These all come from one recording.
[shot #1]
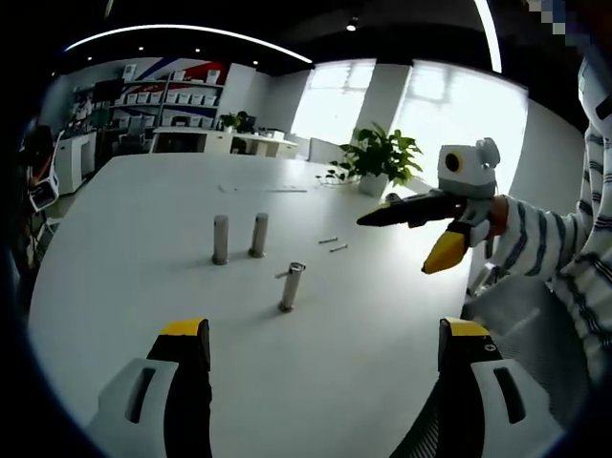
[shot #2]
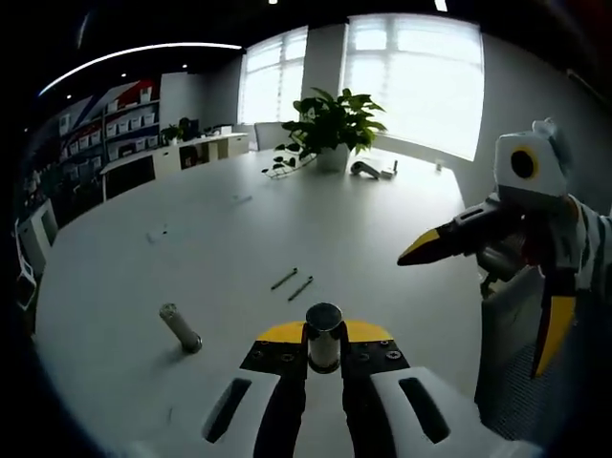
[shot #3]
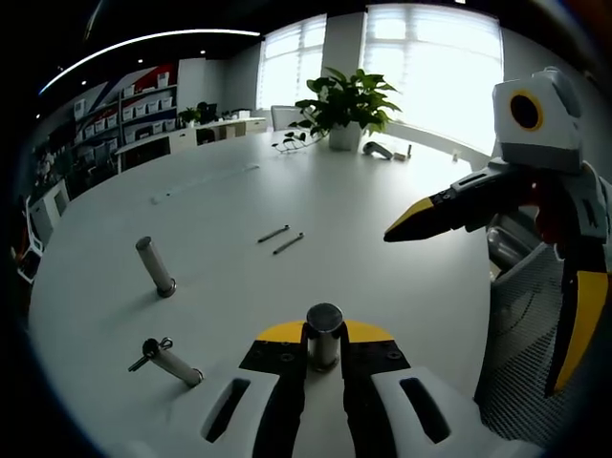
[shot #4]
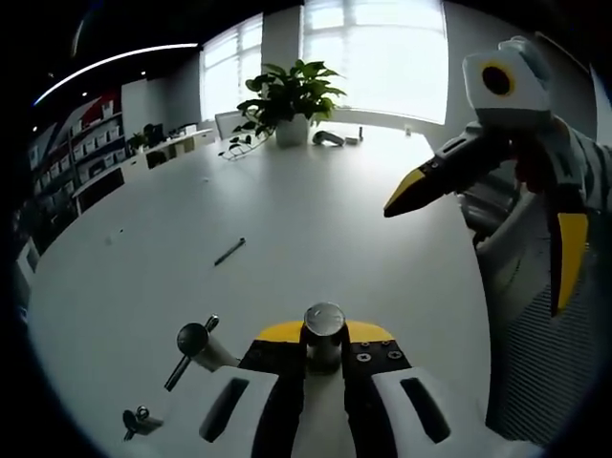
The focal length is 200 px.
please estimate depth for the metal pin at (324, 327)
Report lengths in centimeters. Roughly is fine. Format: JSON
{"value_cm": 9}
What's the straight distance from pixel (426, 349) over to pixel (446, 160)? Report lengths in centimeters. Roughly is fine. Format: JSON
{"value_cm": 16}
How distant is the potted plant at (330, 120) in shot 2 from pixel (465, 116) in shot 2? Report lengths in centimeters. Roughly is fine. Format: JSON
{"value_cm": 189}
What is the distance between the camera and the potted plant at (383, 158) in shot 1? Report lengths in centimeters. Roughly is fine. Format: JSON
{"value_cm": 86}
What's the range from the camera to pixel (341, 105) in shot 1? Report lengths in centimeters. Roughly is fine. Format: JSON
{"value_cm": 308}
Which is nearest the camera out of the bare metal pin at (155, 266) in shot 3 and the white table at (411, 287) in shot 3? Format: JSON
{"value": "bare metal pin"}
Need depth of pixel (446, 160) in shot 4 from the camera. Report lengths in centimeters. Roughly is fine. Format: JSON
{"value_cm": 13}
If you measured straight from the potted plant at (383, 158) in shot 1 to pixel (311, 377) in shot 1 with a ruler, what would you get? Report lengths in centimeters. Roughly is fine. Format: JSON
{"value_cm": 91}
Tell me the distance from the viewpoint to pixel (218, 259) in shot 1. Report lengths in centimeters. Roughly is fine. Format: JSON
{"value_cm": 25}
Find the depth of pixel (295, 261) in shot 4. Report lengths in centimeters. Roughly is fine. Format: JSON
{"value_cm": 21}
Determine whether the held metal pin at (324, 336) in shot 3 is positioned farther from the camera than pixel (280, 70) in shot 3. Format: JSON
{"value": false}
